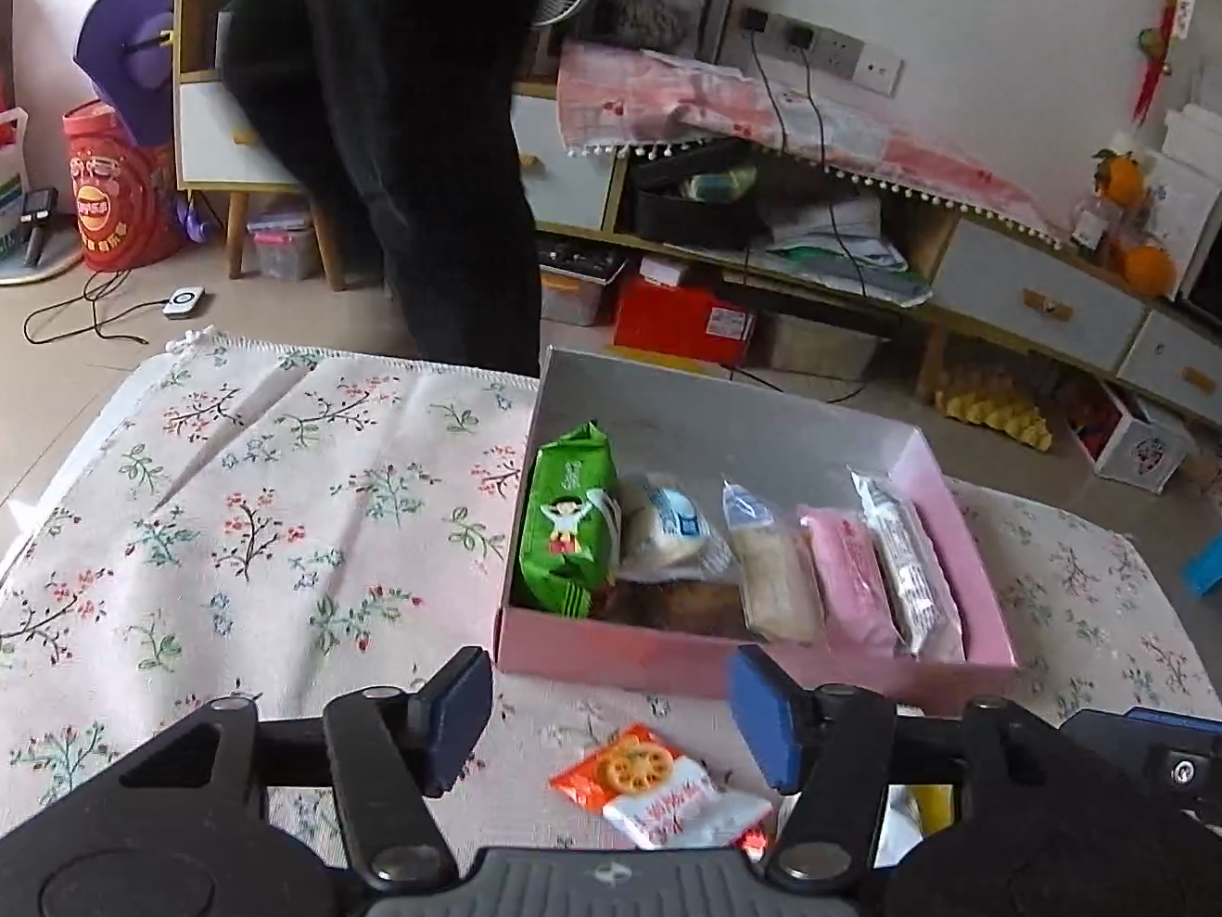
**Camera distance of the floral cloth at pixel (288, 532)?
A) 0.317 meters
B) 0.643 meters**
A

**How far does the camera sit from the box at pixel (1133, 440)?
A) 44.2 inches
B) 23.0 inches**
A

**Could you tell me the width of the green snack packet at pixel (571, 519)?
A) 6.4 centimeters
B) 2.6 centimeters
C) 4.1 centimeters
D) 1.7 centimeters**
C

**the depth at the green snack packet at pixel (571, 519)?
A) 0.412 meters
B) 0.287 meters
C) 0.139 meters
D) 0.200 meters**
B

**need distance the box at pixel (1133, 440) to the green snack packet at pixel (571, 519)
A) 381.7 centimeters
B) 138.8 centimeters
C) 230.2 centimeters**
B

